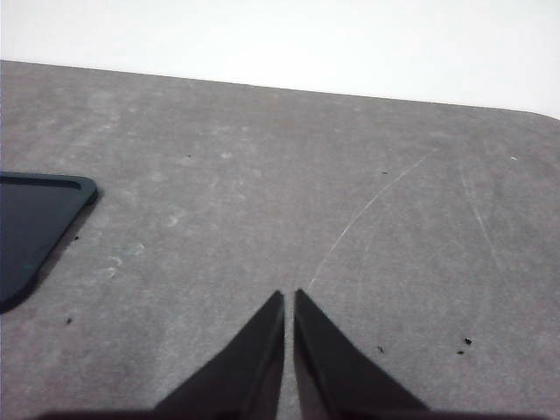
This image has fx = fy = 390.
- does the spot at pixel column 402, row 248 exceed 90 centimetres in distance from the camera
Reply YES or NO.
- NO
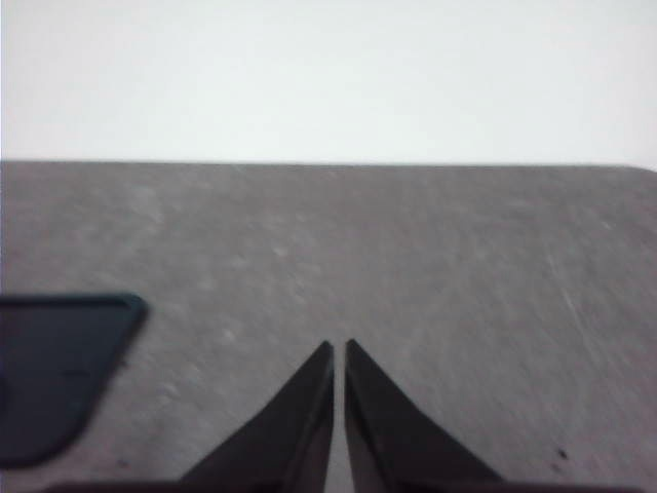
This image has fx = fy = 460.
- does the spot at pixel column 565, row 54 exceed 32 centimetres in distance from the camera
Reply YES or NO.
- YES
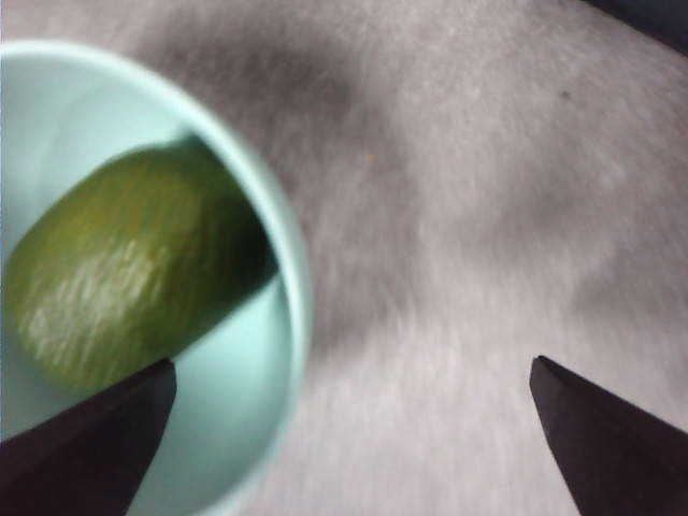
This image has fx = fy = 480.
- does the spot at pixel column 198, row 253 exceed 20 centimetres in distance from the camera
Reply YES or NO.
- NO
